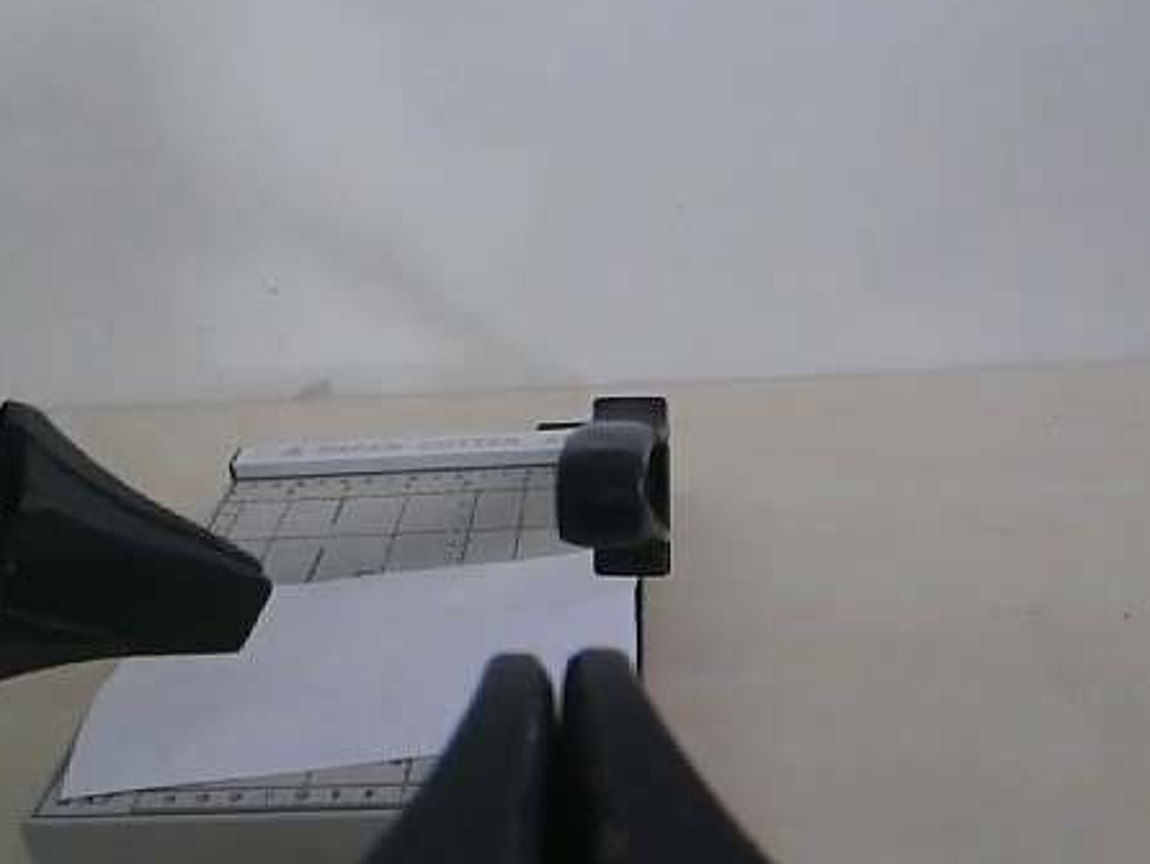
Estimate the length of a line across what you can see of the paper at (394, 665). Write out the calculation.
Real size: about 18.2 cm
Edges: (93, 705), (635, 634)
Size in the image = sqrt((635 - 93)^2 + (705 - 634)^2) = 547 px
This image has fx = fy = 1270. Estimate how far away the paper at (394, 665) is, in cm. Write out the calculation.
Depth = focal length * real size / size in the image = 1270 * 18.2 / 547 = 42.3 cm
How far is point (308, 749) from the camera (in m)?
0.394
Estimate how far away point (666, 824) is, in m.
0.085
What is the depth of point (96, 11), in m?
0.630
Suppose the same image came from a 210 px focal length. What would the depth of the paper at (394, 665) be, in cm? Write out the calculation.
Depth = focal length * real size / size in the image = 210 * 18.2 / 547 = 7.0 cm
